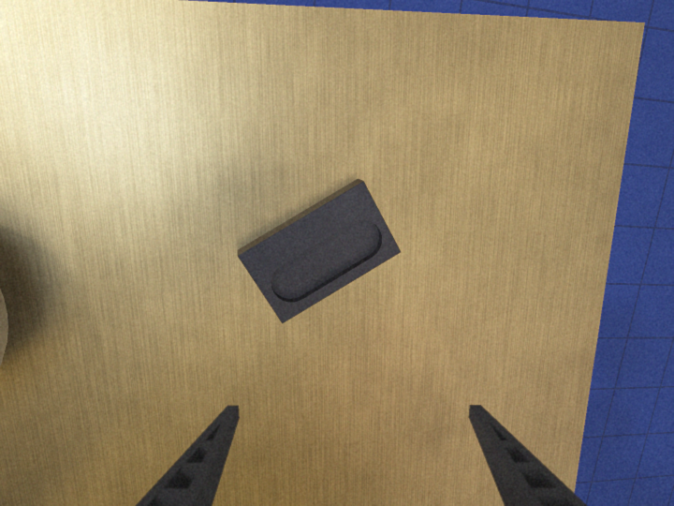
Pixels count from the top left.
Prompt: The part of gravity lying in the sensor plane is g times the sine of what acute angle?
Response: 18°

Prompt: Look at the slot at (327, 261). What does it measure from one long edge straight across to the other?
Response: 0.024 m

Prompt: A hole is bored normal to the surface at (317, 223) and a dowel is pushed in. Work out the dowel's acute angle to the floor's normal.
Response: 0°

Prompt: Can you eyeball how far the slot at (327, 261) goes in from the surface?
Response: 0.006 m

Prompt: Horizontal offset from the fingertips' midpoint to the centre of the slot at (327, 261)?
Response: 0.021 m

